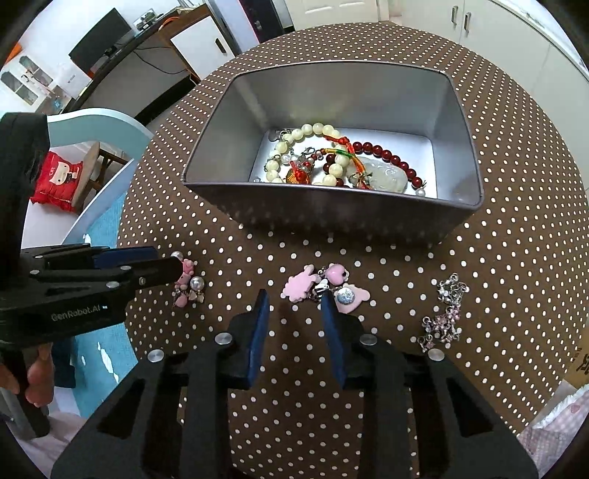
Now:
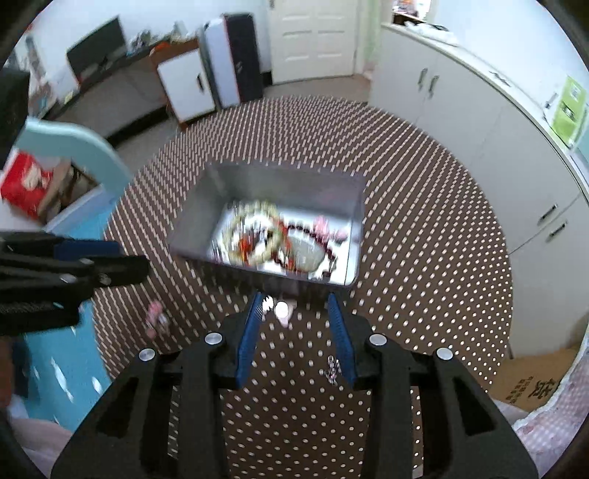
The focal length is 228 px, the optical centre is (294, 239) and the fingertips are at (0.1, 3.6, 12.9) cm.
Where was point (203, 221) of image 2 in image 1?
[238, 157]
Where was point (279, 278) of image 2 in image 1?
[359, 195]
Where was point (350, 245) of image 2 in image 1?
[437, 167]
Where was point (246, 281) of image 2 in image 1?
[306, 225]
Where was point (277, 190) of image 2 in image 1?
[331, 107]
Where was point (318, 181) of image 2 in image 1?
[386, 80]
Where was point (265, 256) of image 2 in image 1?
[329, 182]
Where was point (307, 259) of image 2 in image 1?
[387, 182]
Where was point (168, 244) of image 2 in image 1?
[186, 173]
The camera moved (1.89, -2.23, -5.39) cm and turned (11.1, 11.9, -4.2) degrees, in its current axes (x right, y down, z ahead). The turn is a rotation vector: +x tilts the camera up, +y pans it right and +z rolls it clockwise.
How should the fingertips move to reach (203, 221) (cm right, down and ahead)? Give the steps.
Match in image 1: (238, 157)
Lens distortion: too large to triangulate
Depth by eye ≈ 20.9 cm
Right of the camera ≈ -8.8 cm
Down from the camera ≈ -1.7 cm
From the fingertips = (right, down, depth) - fingertips = (-8.8, -1.7, 20.9) - (0.1, 3.6, 12.9) = (-8.9, -5.3, 8.0) cm
Is that point where the fingertips would close? no
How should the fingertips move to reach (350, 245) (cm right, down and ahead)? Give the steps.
Match in image 1: (437, 167)
Lens distortion: too large to triangulate
Depth by eye ≈ 21.5 cm
Right of the camera = (x - centre x) · depth / focal length = (350 - 294) · 21.5 / 228 = 5.3 cm
Down from the camera = (y - centre y) · depth / focal length = (245 - 239) · 21.5 / 228 = 0.6 cm
From the fingertips = (right, down, depth) - fingertips = (5.3, 0.6, 21.5) - (0.1, 3.6, 12.9) = (5.2, -3.0, 8.6) cm
Is that point where the fingertips would close? no
